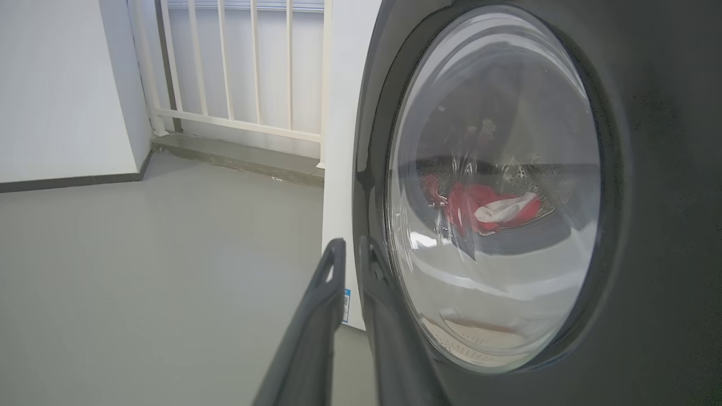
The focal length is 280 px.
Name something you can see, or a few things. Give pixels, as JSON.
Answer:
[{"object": "washing machine door", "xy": [665, 169]}]

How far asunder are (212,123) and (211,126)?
0.07m

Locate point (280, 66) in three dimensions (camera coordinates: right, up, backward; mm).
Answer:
(-320, 533, -1115)

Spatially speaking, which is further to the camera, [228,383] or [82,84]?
[82,84]

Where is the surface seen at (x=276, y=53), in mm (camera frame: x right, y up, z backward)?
(-329, 578, -1094)

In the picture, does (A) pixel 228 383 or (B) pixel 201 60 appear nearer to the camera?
(A) pixel 228 383

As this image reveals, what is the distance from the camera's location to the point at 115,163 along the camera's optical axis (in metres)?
1.11

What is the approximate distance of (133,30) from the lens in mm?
1144

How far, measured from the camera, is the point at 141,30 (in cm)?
114.9

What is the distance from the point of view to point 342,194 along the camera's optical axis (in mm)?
478

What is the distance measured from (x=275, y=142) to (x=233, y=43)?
0.44 metres

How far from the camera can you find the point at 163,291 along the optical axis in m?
0.66

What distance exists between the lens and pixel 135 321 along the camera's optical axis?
57.4 cm

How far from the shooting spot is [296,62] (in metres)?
1.09

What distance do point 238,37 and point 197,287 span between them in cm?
97.9

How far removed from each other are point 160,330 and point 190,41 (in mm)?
1168

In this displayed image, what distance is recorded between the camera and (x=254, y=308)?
2.111 ft

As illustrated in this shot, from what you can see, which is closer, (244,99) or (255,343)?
(255,343)
